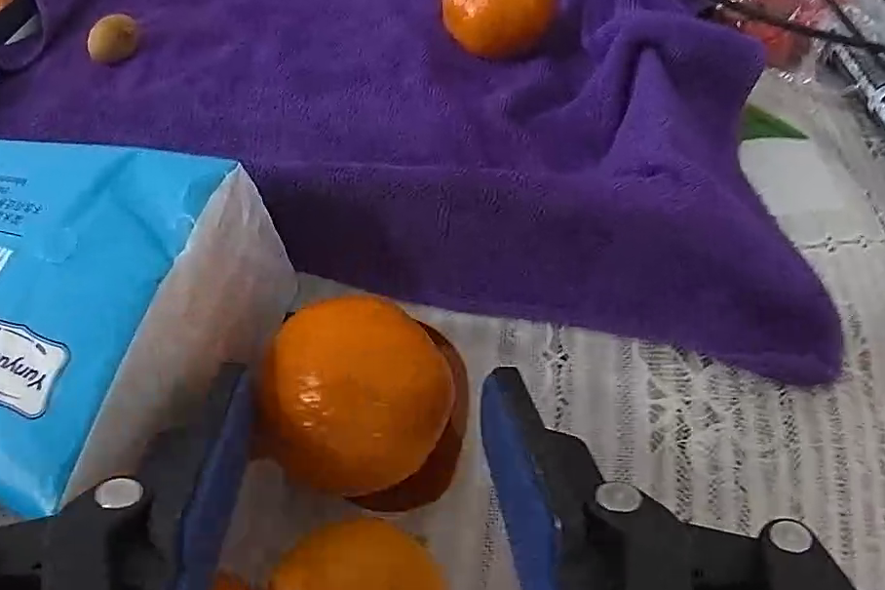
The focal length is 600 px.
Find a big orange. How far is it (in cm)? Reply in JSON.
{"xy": [355, 394], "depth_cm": 10.7}
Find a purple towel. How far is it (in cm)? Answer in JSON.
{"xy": [571, 183], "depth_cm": 13.7}
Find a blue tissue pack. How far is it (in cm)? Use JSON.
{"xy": [29, 306], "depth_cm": 10.3}
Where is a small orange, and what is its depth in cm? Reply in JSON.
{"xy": [501, 3], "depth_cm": 20.6}
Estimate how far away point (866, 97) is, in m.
0.185
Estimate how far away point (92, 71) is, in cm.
27.3
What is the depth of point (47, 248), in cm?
11.2
